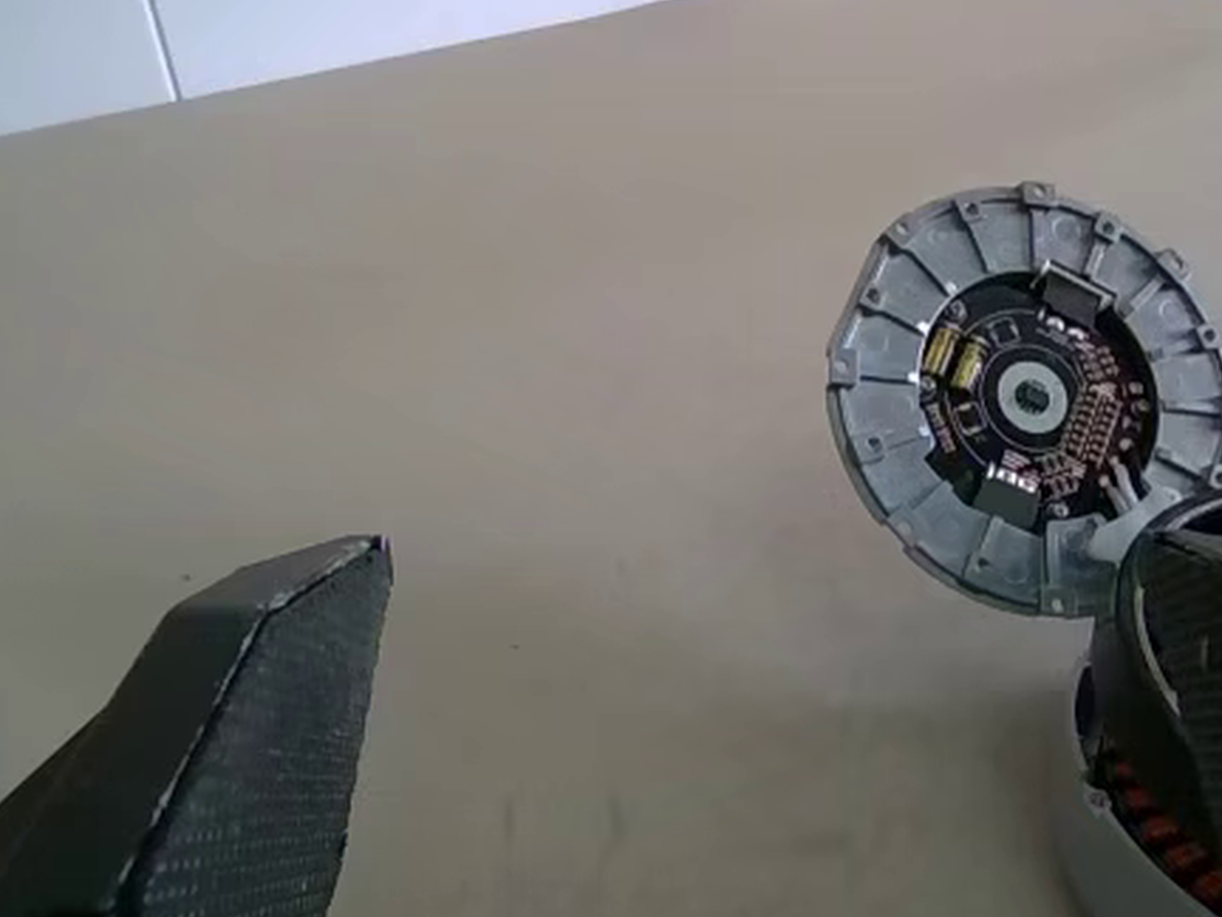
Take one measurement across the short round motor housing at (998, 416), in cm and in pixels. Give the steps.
Physical size ≈ 7.3 cm
Opposite edges: (890, 527), (1159, 252)
Size in pixels = √((1159 - 890)² + (527 - 252)²) = 385 px
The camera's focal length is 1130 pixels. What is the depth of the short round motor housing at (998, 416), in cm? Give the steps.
Distance from the camera = focal length · physical size / size in pixels = 1130 · 7.3 / 385 = 21.4 cm
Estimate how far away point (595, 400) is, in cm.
33.5
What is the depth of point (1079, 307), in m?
0.211
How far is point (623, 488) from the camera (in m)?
0.298
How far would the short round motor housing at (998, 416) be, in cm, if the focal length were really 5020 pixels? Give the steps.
Distance from the camera = focal length · physical size / size in pixels = 5020 · 7.3 / 385 = 95.2 cm
